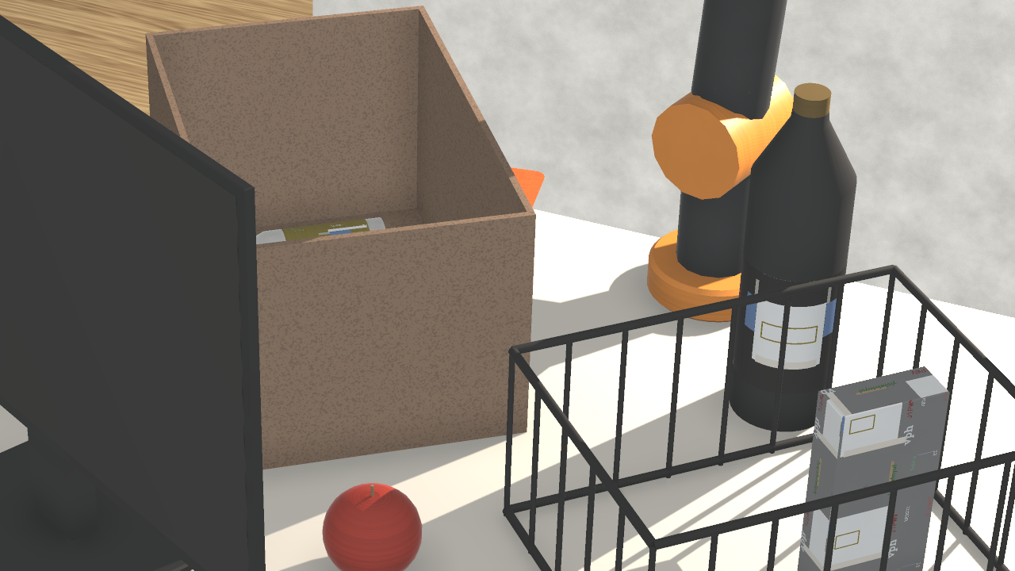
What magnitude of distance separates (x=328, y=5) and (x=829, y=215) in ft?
3.208

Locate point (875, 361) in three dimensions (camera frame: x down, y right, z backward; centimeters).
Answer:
(6.8, 33.2, -230.9)

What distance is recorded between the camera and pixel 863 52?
269.9 cm

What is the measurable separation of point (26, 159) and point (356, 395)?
40.4 centimetres

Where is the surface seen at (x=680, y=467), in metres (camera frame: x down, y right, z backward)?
(0.153, 0.146, -2.155)

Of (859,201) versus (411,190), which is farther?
(859,201)

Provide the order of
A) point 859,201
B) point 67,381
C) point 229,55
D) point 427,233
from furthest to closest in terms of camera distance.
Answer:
point 859,201, point 229,55, point 427,233, point 67,381

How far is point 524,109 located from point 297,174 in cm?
50.8

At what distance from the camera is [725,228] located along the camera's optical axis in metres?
2.324

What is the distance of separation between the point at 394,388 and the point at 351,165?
1.237 ft

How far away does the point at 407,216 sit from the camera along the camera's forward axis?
8.158ft

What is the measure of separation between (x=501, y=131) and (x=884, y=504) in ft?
3.411

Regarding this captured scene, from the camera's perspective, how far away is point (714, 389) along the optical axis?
2264 millimetres

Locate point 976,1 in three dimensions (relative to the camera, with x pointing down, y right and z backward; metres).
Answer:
(-0.291, 0.480, -2.622)

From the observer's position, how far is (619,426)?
2.102 meters

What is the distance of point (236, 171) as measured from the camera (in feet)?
7.949

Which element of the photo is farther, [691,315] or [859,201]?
[859,201]

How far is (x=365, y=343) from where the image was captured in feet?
6.910

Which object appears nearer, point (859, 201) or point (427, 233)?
point (427, 233)

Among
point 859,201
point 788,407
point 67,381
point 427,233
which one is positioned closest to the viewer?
point 67,381

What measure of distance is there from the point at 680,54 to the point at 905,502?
2.957ft

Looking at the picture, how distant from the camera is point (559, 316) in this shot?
7.726 feet

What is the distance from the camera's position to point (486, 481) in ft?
7.033
